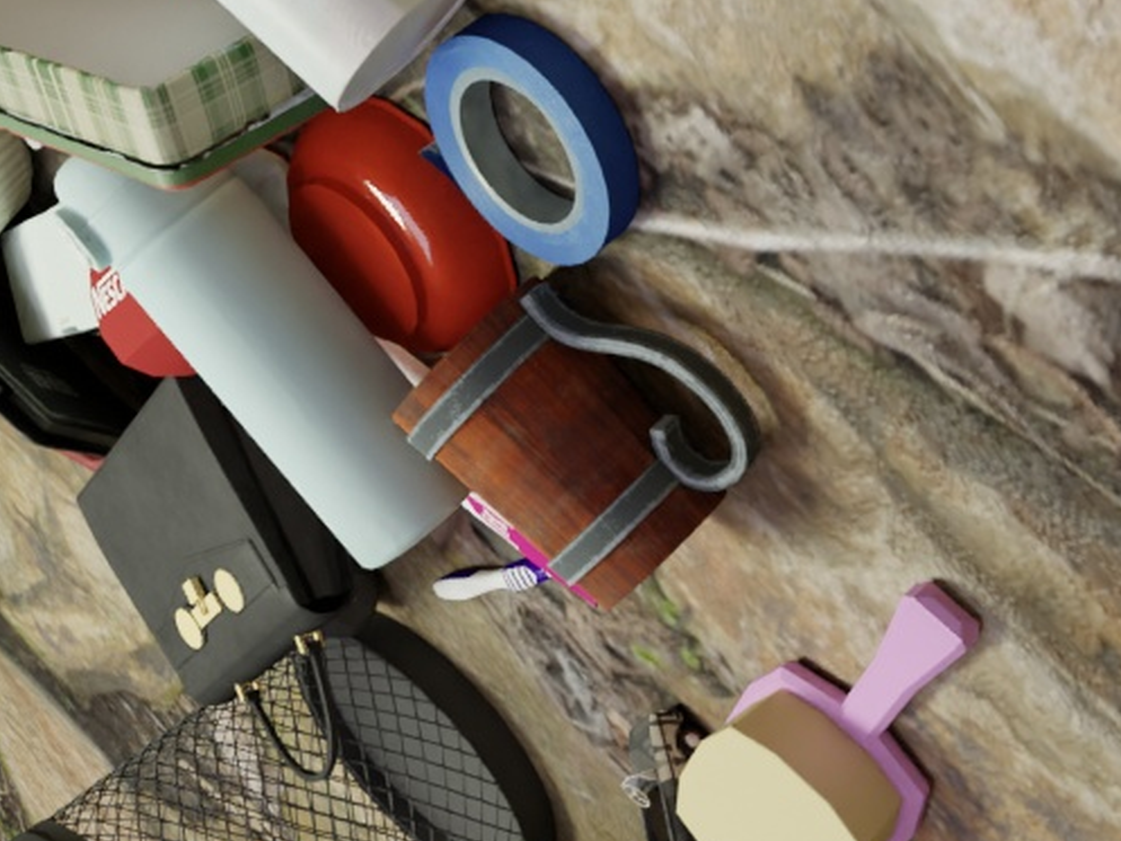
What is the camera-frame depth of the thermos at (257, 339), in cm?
84.7
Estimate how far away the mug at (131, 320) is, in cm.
93.3
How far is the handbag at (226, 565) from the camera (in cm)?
103.8
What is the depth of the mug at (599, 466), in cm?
78.6
